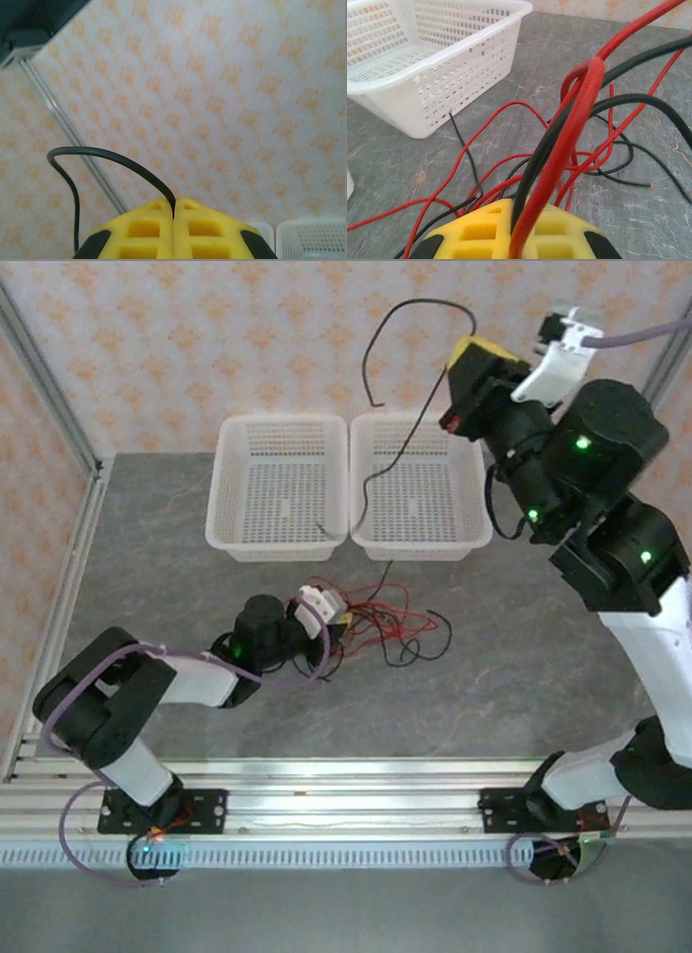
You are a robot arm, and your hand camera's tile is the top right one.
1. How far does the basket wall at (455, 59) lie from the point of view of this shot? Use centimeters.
Close to 21.7 cm.
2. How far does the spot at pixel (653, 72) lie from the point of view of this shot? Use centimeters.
Close to 34.1 cm.
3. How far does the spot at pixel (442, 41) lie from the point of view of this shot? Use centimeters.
Close to 43.3 cm.
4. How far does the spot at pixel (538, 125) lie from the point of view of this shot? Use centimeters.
Close to 27.1 cm.
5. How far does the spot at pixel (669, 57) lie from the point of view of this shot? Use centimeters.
Close to 37.3 cm.
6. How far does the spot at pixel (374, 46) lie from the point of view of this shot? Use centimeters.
Close to 42.5 cm.
